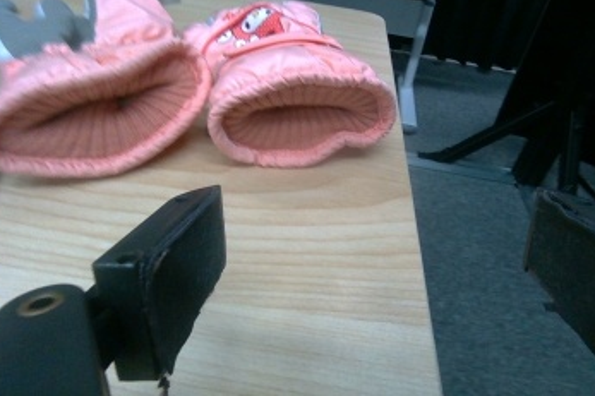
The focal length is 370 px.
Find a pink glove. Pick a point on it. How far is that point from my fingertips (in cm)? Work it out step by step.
Where the fingertips would meet: at (366, 218), depth ≈ 11.2 cm
Pink glove: at (300, 100), depth ≈ 18.2 cm
Ahead = object depth - fingertip depth = 18.2 - 11.2 = 7.0 cm
Right of the fingertips ≈ -2.6 cm
Down from the fingertips ≈ -5.3 cm
Total distance = √(ahead² + right² + down²) = √(7.0² + (-2.6)² + (-5.3)²) = 9.2 cm
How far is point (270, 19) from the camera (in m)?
0.233
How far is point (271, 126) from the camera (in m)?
0.199
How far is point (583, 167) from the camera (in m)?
1.128
